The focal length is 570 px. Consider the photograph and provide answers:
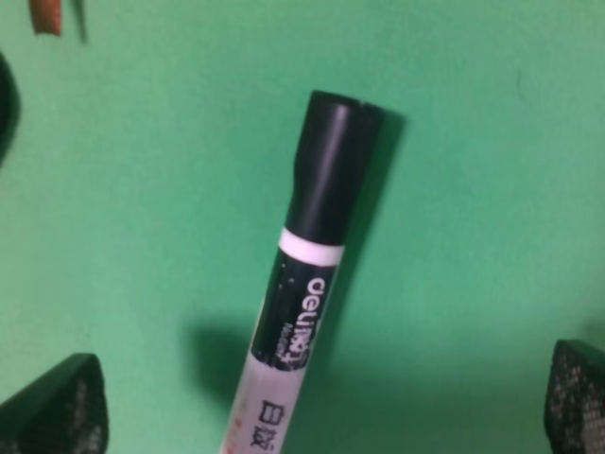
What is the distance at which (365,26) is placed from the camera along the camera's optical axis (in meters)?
0.136

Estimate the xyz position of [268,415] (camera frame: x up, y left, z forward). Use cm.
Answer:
(-4.7, 0.8, 14.6)

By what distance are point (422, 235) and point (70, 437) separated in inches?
3.66

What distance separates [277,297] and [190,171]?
41 mm

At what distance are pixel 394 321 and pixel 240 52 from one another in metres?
0.081

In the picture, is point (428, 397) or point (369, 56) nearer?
point (369, 56)

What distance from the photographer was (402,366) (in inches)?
6.23

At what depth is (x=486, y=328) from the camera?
0.154 metres

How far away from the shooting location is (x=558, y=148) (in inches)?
5.51

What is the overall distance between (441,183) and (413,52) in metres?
0.033

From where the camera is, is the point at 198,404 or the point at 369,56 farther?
the point at 198,404

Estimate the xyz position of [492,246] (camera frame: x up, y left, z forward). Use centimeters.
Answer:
(-0.4, -5.0, 14.8)

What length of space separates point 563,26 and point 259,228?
88 mm

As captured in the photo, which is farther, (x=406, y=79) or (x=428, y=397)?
(x=428, y=397)

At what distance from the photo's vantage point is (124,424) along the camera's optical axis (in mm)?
171

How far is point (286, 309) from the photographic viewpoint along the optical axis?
5.37 inches

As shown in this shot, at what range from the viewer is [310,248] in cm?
13.3

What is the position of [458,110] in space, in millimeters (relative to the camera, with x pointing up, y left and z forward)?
(29, -39, 139)

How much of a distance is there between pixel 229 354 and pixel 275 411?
24 mm

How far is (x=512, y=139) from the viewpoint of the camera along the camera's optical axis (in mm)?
140

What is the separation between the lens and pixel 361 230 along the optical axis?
0.488ft
